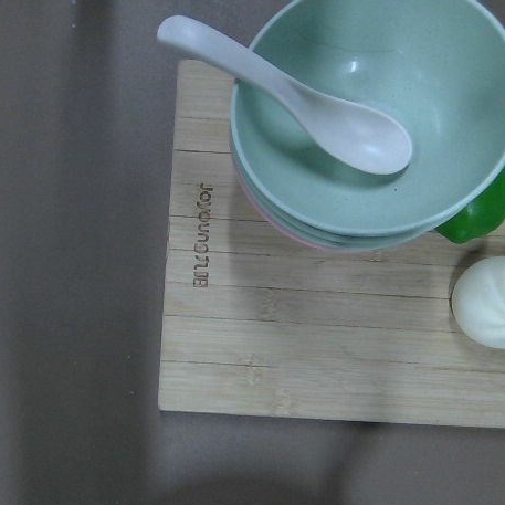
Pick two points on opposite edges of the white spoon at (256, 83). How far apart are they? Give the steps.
Real span ≈ 15.2 cm
Opposite edges: (157, 34), (409, 160)
Apparent span = sqrt((409 - 157)^2 + (160 - 34)^2) = 282 px
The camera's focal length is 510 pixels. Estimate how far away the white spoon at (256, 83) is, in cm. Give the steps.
Distance from the camera = focal length * real span / apparent span = 510 * 15.2 / 282 = 27.5 cm
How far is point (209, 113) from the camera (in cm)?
35.2
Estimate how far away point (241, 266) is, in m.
0.35
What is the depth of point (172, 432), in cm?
35.7
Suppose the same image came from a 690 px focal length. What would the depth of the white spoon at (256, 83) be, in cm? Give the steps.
Distance from the camera = focal length * real span / apparent span = 690 * 15.2 / 282 = 37.2 cm
